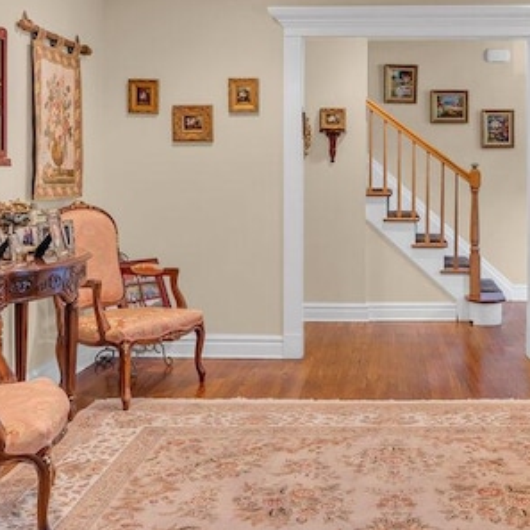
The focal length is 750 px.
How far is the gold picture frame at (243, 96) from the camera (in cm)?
509.0
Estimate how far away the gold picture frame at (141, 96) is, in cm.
513.3
